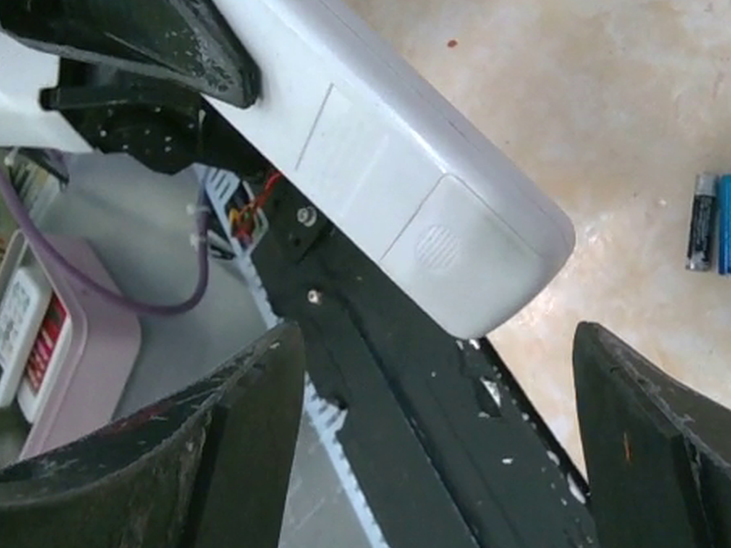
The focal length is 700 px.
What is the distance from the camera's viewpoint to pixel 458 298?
17.9 centimetres

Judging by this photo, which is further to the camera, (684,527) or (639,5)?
(639,5)

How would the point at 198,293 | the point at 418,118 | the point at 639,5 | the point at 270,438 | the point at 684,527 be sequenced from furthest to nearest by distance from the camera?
the point at 198,293 → the point at 639,5 → the point at 418,118 → the point at 270,438 → the point at 684,527

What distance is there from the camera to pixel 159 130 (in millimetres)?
414

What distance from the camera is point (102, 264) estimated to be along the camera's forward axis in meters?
0.688

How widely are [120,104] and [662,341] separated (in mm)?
312

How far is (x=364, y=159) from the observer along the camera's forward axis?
16.9cm

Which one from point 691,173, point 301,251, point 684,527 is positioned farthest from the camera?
point 301,251

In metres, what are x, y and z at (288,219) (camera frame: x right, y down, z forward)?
(-0.051, -0.038, 0.487)

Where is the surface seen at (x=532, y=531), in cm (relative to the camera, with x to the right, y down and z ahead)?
(8.1, 12.3, 33.3)

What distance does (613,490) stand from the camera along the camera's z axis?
110mm

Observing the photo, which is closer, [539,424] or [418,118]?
[418,118]

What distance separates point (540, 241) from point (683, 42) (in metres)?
0.211

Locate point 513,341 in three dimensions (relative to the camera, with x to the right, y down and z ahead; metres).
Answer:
(0.076, 0.035, 0.355)

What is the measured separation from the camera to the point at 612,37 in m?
0.331

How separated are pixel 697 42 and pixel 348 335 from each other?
0.836ft

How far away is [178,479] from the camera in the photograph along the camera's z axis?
82 mm

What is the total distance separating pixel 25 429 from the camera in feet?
2.329

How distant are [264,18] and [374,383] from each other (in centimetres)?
28.0

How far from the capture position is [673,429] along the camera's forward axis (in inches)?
3.38

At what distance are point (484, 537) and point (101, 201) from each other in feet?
1.702

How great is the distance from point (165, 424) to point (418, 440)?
30.6 cm

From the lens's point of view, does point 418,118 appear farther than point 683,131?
No
